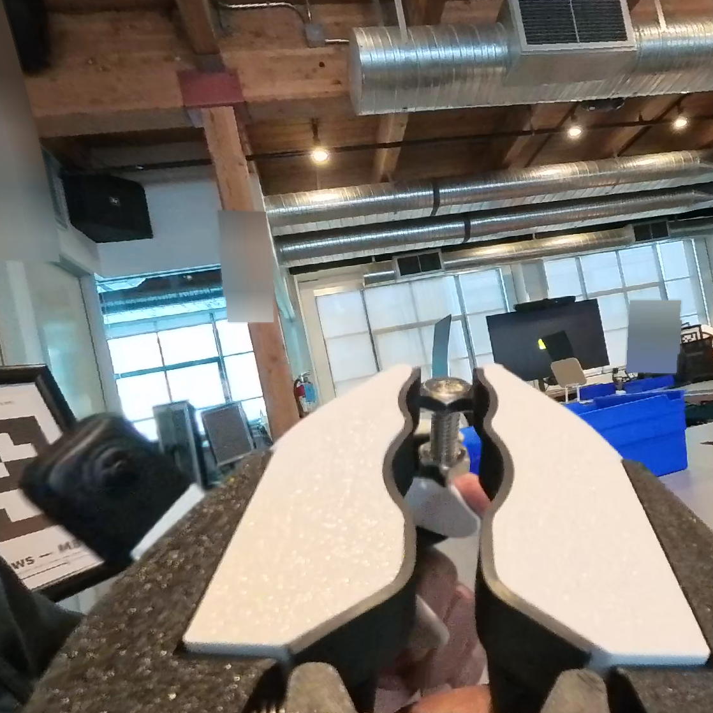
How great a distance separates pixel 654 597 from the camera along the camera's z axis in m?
0.059

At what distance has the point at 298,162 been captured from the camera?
5.204 metres

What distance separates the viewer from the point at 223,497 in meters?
0.086

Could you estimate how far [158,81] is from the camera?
337.3cm

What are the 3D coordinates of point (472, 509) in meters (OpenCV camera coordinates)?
(0.044, 0.057, 0.178)

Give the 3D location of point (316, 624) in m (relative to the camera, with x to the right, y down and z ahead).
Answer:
(-0.004, 0.034, 0.063)

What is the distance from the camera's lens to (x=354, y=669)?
0.223ft

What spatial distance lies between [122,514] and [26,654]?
0.083 m

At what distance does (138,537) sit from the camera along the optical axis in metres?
0.220

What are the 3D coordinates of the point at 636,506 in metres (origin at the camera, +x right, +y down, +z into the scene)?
(0.045, 0.024, 0.073)

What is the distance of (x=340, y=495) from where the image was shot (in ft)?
0.272

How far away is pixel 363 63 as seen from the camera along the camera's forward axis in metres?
2.750

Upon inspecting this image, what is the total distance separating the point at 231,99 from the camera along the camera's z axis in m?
3.362
